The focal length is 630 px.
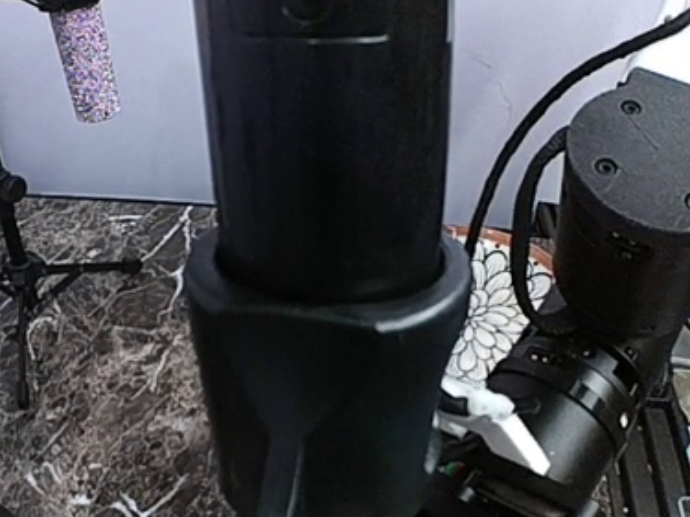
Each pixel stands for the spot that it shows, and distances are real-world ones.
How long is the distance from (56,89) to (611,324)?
729 millimetres

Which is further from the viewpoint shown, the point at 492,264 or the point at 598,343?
the point at 492,264

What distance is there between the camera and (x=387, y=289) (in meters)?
0.079

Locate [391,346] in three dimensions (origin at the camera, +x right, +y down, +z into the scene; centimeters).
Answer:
(0.6, 1.1, 7.8)

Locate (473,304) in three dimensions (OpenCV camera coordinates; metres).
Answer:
(0.115, 0.040, 0.556)

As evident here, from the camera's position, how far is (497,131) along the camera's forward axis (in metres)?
0.708

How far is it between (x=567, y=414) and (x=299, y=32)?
0.564 feet

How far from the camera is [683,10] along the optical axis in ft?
0.851

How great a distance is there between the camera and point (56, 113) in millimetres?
739

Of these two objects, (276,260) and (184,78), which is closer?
(276,260)

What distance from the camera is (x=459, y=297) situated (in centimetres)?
8.3

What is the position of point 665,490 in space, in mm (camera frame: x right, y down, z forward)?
(250, 169, 420)

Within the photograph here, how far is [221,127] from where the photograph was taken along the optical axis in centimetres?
7.4

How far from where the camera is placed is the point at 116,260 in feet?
2.024

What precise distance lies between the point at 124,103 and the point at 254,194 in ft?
2.373

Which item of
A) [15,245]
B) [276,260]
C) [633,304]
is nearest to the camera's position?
[276,260]

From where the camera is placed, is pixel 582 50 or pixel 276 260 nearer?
pixel 276 260

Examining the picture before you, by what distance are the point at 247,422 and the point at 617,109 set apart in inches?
5.96

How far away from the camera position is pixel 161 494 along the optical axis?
401 millimetres

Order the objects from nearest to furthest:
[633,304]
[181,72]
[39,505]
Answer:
[633,304] < [39,505] < [181,72]

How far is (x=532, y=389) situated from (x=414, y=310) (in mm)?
144

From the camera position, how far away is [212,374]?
0.088 m
